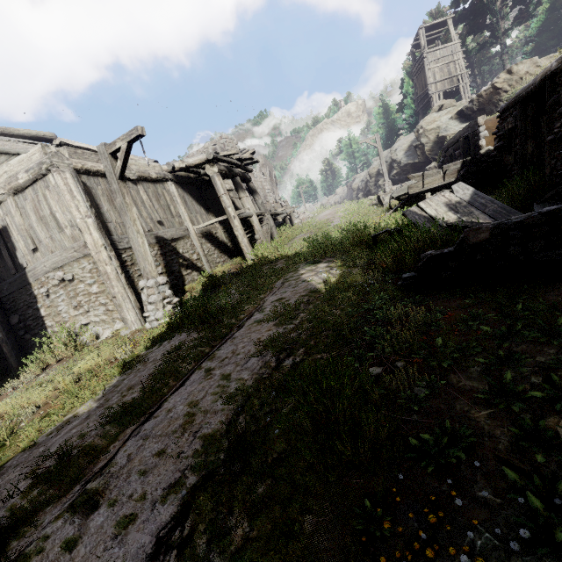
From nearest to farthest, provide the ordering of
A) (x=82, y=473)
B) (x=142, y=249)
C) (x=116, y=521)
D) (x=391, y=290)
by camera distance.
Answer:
(x=116, y=521) < (x=82, y=473) < (x=391, y=290) < (x=142, y=249)

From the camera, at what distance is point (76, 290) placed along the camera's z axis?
840cm

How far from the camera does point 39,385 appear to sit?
19.5 feet

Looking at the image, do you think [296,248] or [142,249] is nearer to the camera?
[142,249]

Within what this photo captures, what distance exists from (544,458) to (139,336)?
23.8ft

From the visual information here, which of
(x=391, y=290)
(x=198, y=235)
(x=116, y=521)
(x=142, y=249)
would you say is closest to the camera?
(x=116, y=521)

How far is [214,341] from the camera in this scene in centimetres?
501

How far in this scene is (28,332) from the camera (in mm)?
9273

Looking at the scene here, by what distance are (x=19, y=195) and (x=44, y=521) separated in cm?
938

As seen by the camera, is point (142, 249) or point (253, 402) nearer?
point (253, 402)

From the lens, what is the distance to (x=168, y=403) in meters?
3.53

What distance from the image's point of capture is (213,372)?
3871 mm

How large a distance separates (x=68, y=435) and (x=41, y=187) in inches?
302

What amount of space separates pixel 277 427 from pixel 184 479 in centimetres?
84

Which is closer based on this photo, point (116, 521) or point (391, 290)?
point (116, 521)

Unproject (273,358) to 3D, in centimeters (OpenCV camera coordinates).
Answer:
(-10, 101, 364)

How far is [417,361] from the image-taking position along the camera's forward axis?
2.90 meters

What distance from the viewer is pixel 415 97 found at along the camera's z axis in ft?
97.1

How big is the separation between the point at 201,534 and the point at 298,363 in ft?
6.15

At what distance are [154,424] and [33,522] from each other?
3.68ft

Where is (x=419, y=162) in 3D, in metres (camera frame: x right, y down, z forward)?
(11.44, -9.84, 23.23)

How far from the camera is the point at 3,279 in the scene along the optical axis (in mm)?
9125

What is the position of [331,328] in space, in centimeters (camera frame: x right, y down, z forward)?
(71, 67, 396)
